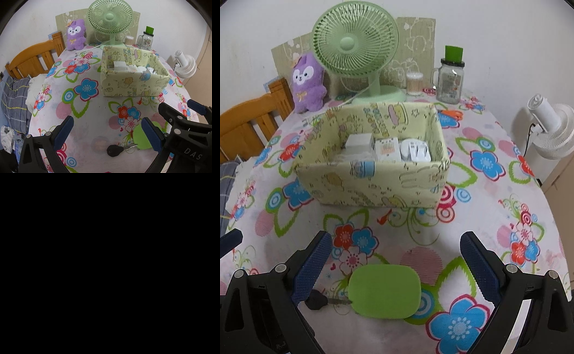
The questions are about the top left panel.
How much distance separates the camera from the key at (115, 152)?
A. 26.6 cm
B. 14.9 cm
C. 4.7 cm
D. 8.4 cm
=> B. 14.9 cm
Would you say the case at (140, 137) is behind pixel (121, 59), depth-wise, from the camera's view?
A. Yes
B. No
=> B. No
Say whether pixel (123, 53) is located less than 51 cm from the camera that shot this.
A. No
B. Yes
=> B. Yes
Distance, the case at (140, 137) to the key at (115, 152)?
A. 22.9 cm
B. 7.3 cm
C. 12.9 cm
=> B. 7.3 cm
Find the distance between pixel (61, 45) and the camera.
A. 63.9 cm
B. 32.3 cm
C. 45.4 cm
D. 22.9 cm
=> C. 45.4 cm
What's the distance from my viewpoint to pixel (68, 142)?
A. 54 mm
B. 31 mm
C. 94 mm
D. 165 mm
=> D. 165 mm
